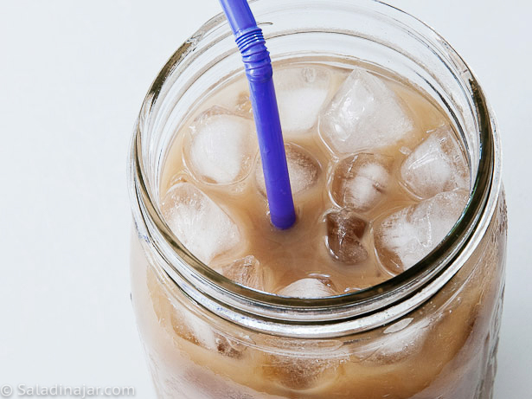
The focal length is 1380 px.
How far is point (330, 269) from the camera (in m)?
0.329
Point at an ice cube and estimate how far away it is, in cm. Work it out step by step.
Location: (363, 115)
Edges: (319, 130), (402, 102)
Size in pixels = sqrt((402 - 319)**2 + (130 - 102)**2) = 88 px
True size ~ 2.2 cm
Depth = focal length * true size / size in pixels = 1380 * 2.2 / 88 = 34.5 cm
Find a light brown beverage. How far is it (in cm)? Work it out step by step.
Location: (317, 179)
Edges: (161, 195), (467, 166)
Size in pixels = sqrt((467 - 161)**2 + (195 - 166)**2) = 307 px
True size ~ 7.7 cm
Depth = focal length * true size / size in pixels = 1380 * 7.7 / 307 = 34.6 cm
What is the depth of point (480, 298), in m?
0.323
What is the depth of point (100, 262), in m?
0.454
